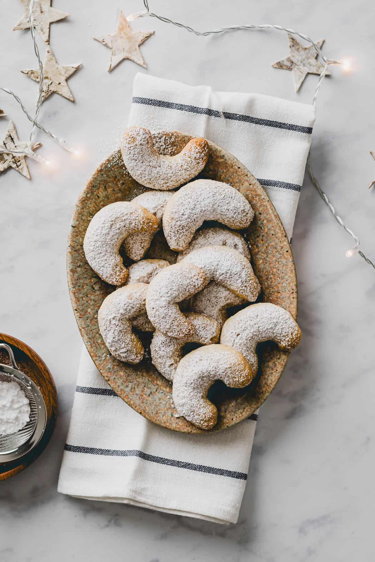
<question>What distance is the white kitchen towel from the camera at?</question>
<answer>504 millimetres</answer>
<question>Work out how far the white kitchen towel at (98, 411) is from the wooden star ornament at (125, 43).</question>
<answer>292 millimetres</answer>
<question>Please compute the straight-line distance between point (337, 212) and the speckled glaze plate at (262, 262).</question>
<answer>90 millimetres</answer>
<question>What's the depth of point (166, 383) in this frame?</question>
<answer>484 millimetres</answer>
<question>Point (166, 383) is how far from point (305, 458)?</question>
<answer>135 millimetres</answer>
<question>Could you estimate how far the wooden star ornament at (125, 43) is from the camera?</question>
<answer>524 millimetres</answer>
<question>Checking: how far is point (33, 155) from my camera right now?</question>
<answer>520 millimetres</answer>
<question>Looking at this photo, what's the depth of the speckled glaze plate at (262, 262)?</question>
<answer>482 millimetres</answer>
